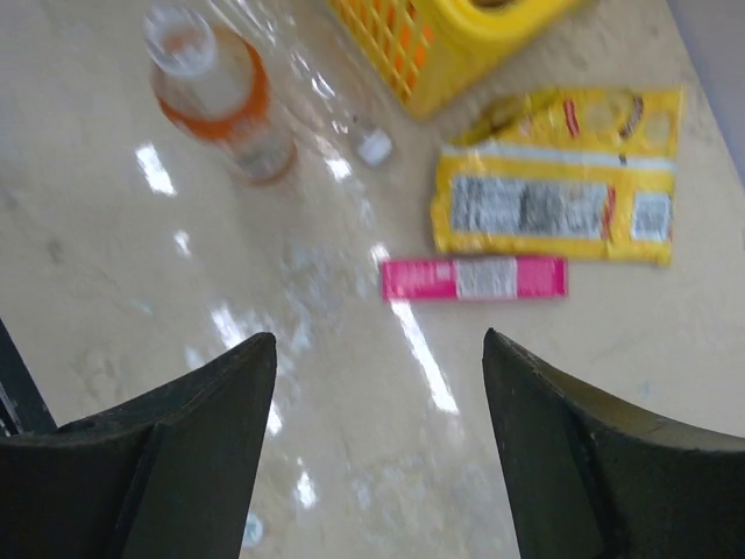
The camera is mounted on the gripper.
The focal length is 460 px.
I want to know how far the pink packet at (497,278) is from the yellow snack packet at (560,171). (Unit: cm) about 11.2 cm
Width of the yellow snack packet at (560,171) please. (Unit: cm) about 14.5 cm
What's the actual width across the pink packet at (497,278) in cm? about 3.6 cm
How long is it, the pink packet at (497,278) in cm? about 16.9 cm
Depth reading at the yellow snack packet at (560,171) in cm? about 41.1 cm
